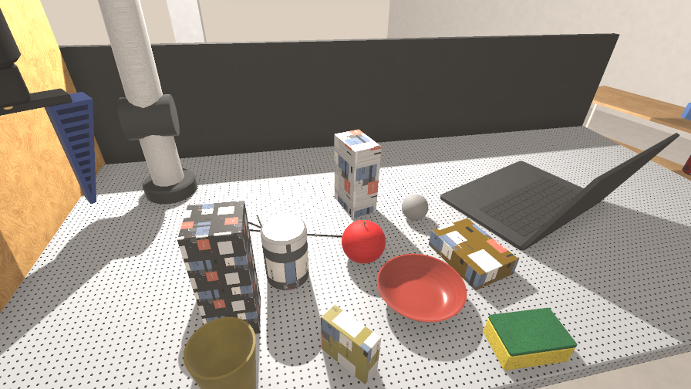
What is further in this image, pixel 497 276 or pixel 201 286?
pixel 497 276

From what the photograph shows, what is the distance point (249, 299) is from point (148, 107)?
464 millimetres

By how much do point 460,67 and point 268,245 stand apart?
2.638 feet

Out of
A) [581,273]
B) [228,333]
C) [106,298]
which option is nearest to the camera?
[228,333]

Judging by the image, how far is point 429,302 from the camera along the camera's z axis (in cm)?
58.6

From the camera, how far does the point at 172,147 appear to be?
0.780 meters

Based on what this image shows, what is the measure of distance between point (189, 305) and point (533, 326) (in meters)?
0.525

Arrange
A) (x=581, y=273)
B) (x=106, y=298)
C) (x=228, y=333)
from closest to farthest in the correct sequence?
(x=228, y=333), (x=106, y=298), (x=581, y=273)

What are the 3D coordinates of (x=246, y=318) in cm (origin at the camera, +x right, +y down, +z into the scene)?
(-14.2, 17.7, 51.2)

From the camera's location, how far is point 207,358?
441 millimetres

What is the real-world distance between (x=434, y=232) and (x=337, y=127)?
0.503 m

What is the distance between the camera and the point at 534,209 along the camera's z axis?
796mm

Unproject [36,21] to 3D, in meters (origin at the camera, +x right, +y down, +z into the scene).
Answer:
(-0.631, -0.352, 0.729)

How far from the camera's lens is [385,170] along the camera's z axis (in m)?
0.956

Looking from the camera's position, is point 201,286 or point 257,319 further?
point 257,319

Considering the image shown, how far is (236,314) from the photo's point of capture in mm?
504

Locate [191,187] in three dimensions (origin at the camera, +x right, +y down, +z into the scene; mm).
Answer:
(-357, -15, 829)

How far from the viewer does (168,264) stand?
0.652 metres

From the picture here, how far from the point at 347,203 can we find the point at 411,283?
23.8cm

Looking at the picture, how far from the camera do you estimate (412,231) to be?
2.443ft

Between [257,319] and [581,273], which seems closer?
[257,319]

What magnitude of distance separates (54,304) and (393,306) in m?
0.544

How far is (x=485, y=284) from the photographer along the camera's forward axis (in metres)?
0.618
